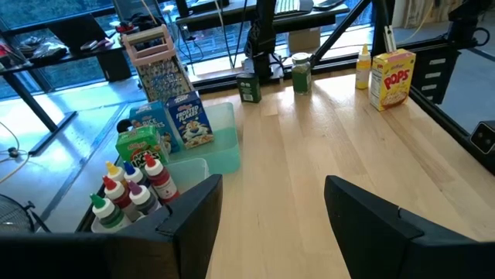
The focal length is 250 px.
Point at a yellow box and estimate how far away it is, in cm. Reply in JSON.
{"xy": [392, 67], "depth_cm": 53.1}
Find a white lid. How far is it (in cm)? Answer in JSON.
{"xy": [102, 212], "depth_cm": 37.7}
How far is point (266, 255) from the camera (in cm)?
37.5
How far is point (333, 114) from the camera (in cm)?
61.5
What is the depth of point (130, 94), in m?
3.01
